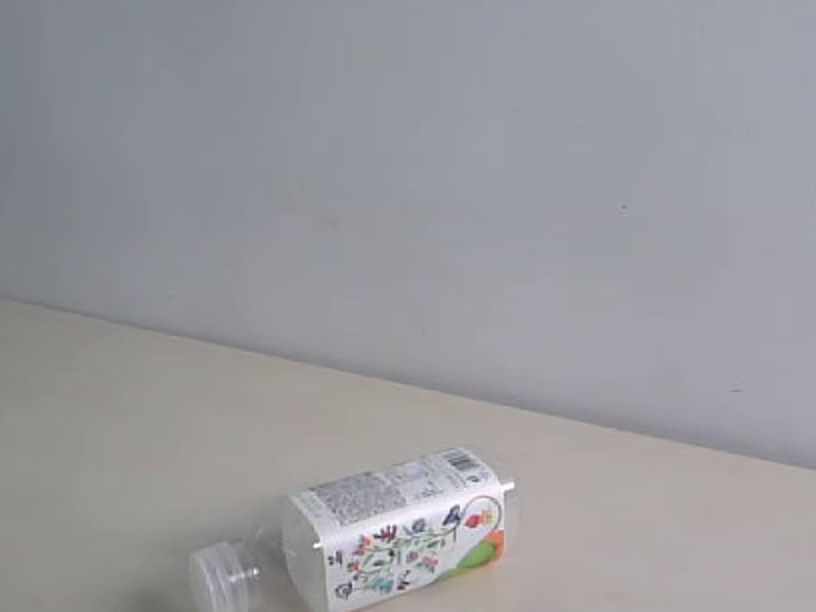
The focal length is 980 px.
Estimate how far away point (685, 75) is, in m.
0.621
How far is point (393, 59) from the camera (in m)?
0.700
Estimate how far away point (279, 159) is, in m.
0.778
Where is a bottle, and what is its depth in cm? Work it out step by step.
Position in the image: (373, 537)
Edge pixels: (192, 596), (513, 489)
Apparent size = sqrt((513 - 192)^2 + (596 - 489)^2) = 338 px
Physical size: about 18.3 cm
Depth = focal length * physical size / apparent size = 980 * 18.3 / 338 = 53.1 cm
